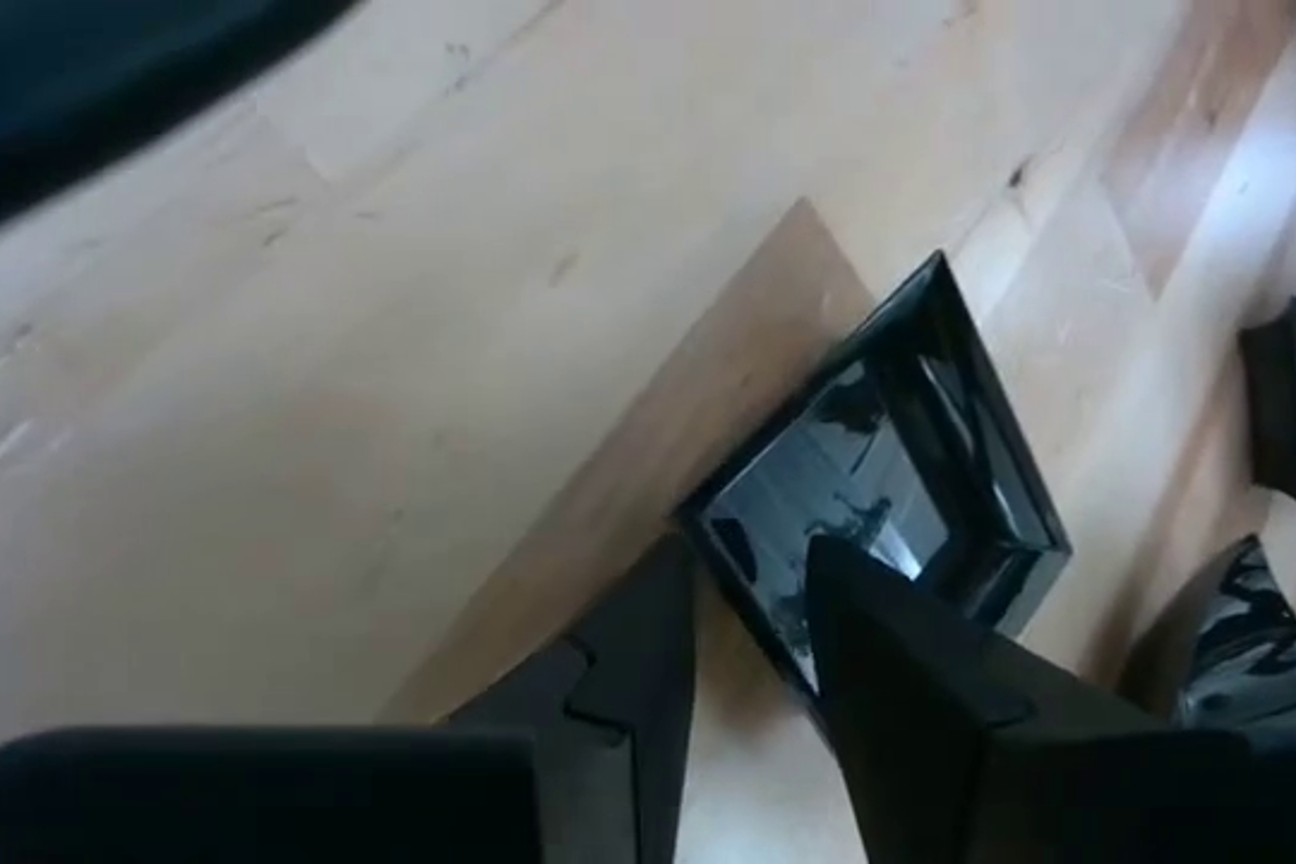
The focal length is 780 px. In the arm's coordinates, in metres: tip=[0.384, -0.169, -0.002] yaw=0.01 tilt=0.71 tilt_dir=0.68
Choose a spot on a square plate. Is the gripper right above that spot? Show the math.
Square plate: at (884, 493)
Spot straight below the gripper: (755, 575)
Offset right in the picture ≈ 0.026 m
Offset up in the picture ≈ 0.012 m
Picture right, in the arm's axes = (cos(yaw), sin(yaw)) = (cos(0.01), sin(0.01)) = (1.000, 0.010)
Picture up, in the arm's axes = (-sin(yaw), cos(yaw)) = (-0.010, 1.000)
Move = offset right * picture right + offset up * picture up = 0.026 * (1.000, 0.010) + 0.012 * (-0.010, 1.000) = (0.026, 0.012) m
Goal = tip + move = (0.384, -0.169) + (0.026, 0.012) = (0.410, -0.157) m
Distance to move = sqrt(0.026^2 + 0.012^2) = 0.029 m
Lined up (within 0.02 m)? 0.029 >= 0.02, so no
